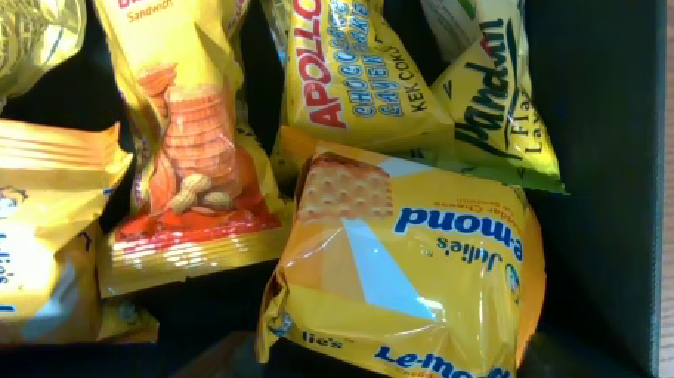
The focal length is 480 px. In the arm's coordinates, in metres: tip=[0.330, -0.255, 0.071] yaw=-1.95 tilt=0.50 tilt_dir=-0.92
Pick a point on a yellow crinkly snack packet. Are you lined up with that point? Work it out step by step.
Yellow crinkly snack packet: pixel (405, 290)
Where the gripper would land: (378, 350)
Gap right in the picture ≈ 0.006 m
Gap up in the picture ≈ 0.012 m
Picture right, in the arm's axes = (cos(yaw), sin(yaw)) = (cos(-1.95), sin(-1.95)) = (-0.370, -0.929)
Picture up, in the arm's axes = (-sin(yaw), cos(yaw)) = (0.929, -0.370)
Move = gap right · picture right + gap up · picture up = 0.006 · (-0.370, -0.929) + 0.012 · (0.929, -0.370) = (0.009, -0.010) m
Target = tip + move = (0.330, -0.255) + (0.009, -0.010) = (0.339, -0.265) m
Length of the move = √(0.009² + (-0.010)²) = 0.013 m
Lined up (within 0.02 m)? 0.013 < 0.02, so yes
